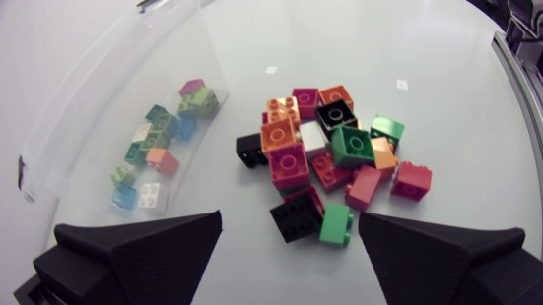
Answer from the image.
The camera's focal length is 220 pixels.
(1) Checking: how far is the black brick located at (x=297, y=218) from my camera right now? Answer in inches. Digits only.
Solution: 7
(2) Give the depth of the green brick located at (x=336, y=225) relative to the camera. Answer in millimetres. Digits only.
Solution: 167
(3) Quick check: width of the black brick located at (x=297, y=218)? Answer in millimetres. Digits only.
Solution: 35
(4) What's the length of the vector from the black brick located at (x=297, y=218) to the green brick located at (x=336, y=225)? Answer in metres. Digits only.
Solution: 0.03
